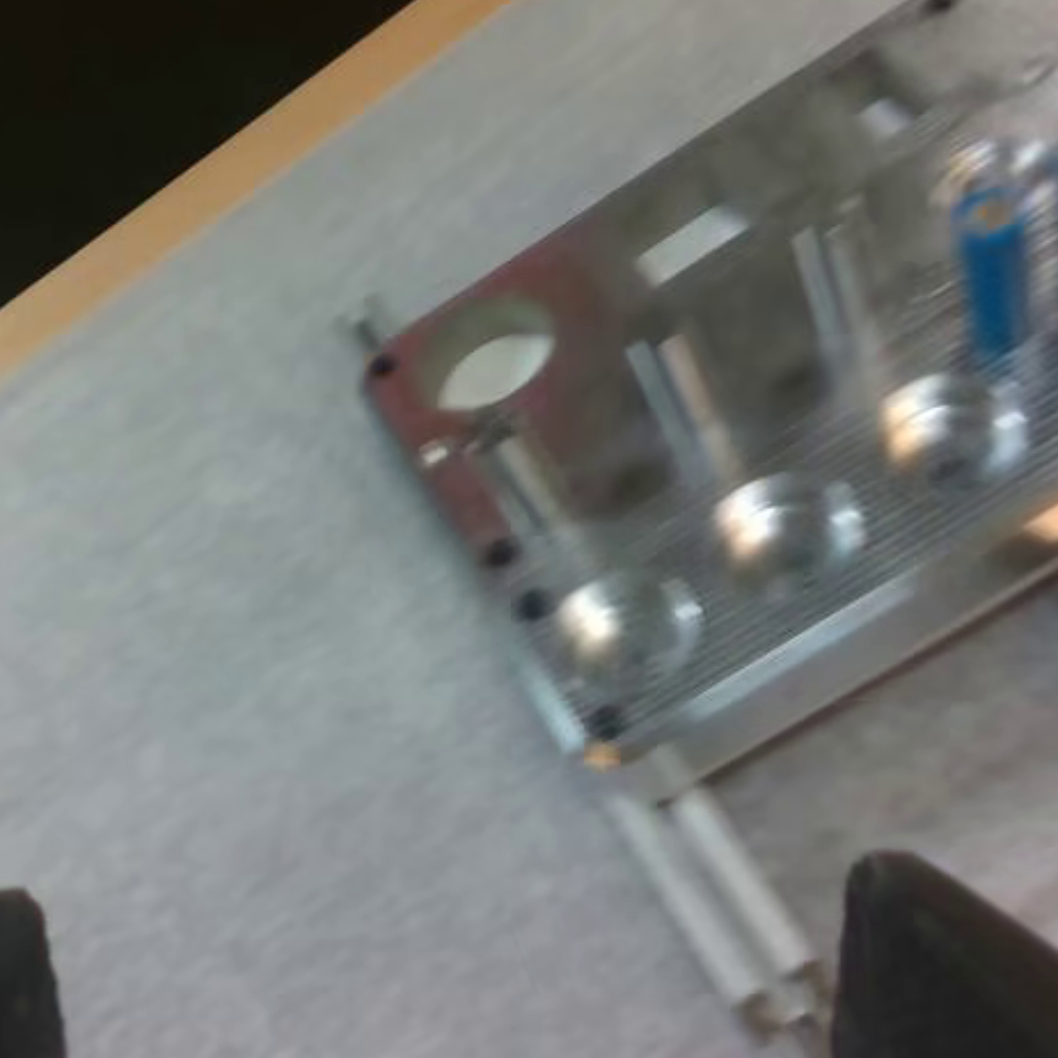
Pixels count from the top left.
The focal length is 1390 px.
[request] Could you tell me how long the blue cylinder at 988,218 is in the real world? Roughly is fine.
[reply] around 2 inches
